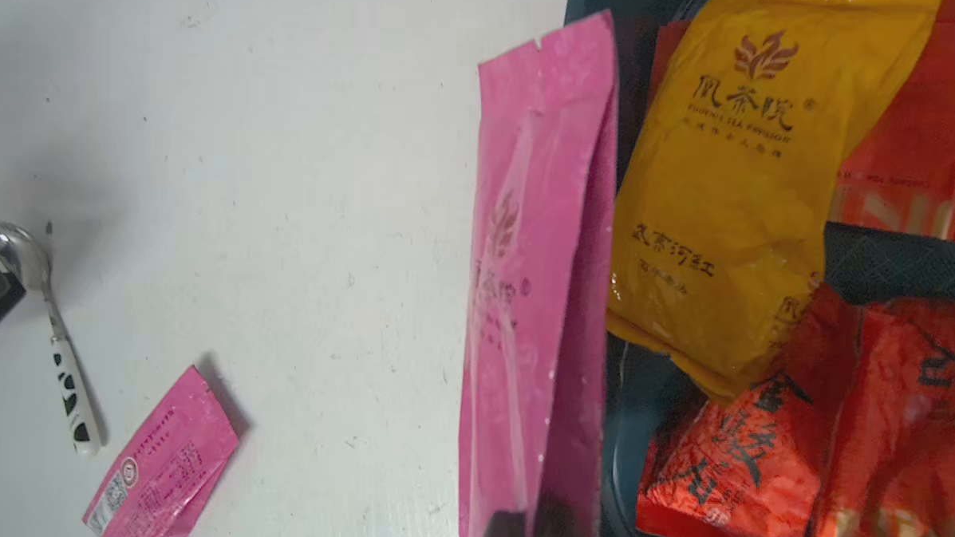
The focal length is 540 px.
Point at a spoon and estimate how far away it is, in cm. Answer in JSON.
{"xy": [17, 248], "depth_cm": 37.0}
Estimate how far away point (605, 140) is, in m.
0.087
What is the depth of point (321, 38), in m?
0.266
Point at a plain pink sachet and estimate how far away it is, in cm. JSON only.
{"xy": [161, 481], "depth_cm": 29.5}
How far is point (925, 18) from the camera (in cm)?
12.2
